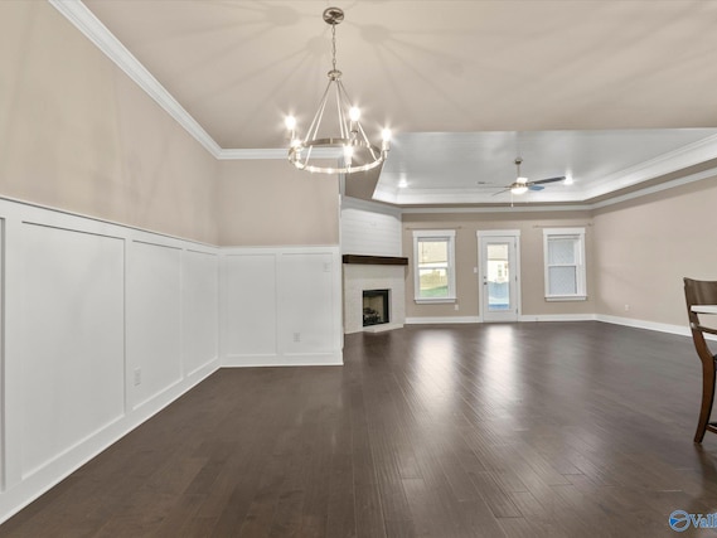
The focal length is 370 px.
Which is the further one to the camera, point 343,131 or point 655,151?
point 655,151

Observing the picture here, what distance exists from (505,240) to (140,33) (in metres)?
8.45

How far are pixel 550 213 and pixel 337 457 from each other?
8.81 meters

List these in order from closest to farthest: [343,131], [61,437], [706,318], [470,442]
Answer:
1. [61,437]
2. [470,442]
3. [343,131]
4. [706,318]

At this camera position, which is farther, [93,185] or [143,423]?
[143,423]

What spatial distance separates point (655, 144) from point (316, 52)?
18.2ft

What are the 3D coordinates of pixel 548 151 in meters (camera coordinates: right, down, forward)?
(2.91, -1.80, 5.89)

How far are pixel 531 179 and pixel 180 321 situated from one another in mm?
6926

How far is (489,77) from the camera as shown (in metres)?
3.19

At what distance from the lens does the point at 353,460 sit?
7.13ft

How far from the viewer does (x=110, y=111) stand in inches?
97.8

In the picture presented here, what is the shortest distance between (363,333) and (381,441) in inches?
202

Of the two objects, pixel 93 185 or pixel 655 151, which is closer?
pixel 93 185

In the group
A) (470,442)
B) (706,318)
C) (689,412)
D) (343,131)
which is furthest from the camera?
(706,318)

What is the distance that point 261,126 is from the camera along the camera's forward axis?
394 centimetres

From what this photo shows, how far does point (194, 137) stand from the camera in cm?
392

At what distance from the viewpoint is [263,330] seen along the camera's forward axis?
4.56 m

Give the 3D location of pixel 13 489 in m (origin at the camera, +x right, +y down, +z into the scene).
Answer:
(-1.58, 1.01, 1.65)

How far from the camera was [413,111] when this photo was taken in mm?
3748

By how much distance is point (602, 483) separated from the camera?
6.45 feet

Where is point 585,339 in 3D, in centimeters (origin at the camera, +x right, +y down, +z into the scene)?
(380, 119, 647)

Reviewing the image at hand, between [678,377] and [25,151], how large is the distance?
5692 mm

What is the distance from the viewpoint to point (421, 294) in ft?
29.8
